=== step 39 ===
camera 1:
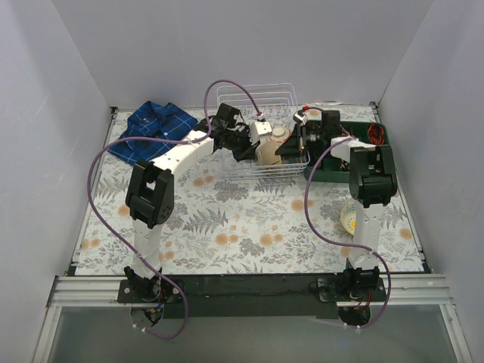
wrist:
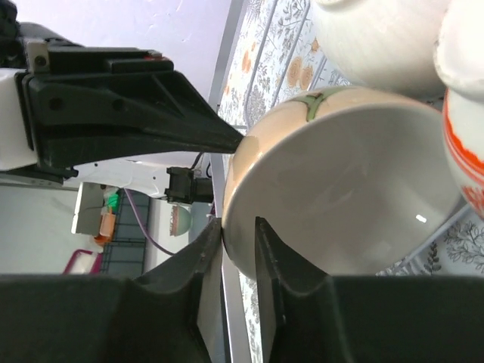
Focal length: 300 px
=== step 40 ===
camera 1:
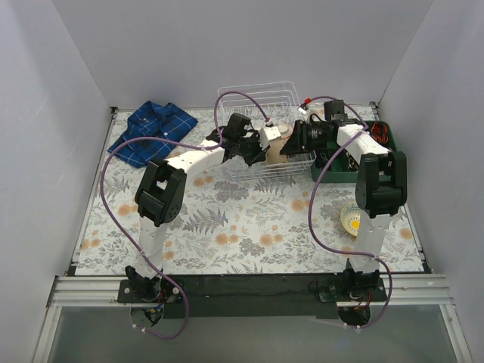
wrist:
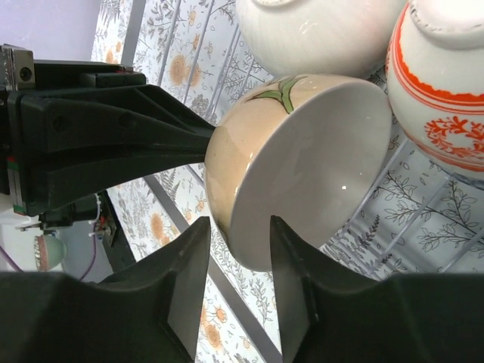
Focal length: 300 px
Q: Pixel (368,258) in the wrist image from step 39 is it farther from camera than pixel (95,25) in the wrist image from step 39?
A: Nope
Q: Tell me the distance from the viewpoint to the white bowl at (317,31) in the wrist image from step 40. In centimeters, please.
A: Its depth is about 16.2 cm.
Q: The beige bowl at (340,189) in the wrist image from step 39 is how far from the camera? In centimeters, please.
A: It's roughly 18.3 cm from the lens.
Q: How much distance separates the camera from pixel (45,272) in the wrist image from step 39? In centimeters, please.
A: Approximately 238.4 cm.
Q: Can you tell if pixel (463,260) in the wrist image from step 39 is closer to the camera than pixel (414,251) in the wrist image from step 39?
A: Yep
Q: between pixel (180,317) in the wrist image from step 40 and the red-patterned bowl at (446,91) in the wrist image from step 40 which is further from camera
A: The red-patterned bowl at (446,91) in the wrist image from step 40, it's more distant.
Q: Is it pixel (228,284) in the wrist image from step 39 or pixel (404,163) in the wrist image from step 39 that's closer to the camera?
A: Going with pixel (404,163) in the wrist image from step 39.
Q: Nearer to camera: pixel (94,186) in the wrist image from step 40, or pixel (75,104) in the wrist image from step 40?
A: The nearer one is pixel (75,104) in the wrist image from step 40.
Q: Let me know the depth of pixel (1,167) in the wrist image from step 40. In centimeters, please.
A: 13.5 cm.
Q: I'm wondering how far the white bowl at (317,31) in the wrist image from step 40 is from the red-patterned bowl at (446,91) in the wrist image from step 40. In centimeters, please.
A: The distance is about 8.2 cm.
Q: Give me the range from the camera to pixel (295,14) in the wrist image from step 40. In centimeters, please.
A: I'd say 15.8 cm.
